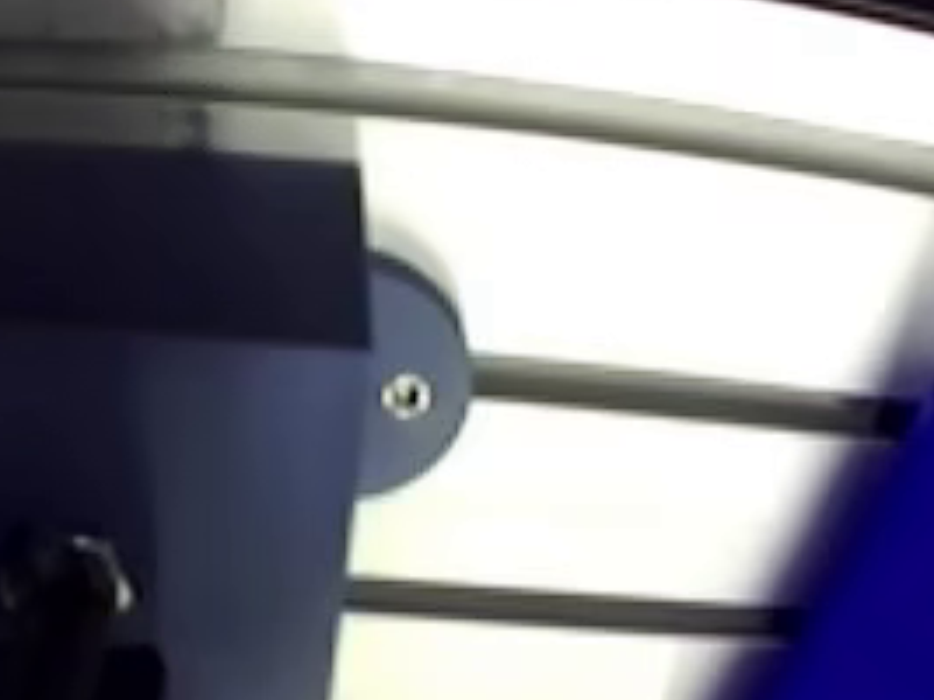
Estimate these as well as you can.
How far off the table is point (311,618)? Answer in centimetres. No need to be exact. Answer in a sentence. It's 7 cm up.
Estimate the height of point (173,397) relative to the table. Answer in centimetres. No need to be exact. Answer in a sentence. It's 7 cm up.
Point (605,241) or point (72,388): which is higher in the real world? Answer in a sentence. It's point (72,388).
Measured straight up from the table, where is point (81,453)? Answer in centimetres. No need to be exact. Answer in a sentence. Its height is 7 cm.
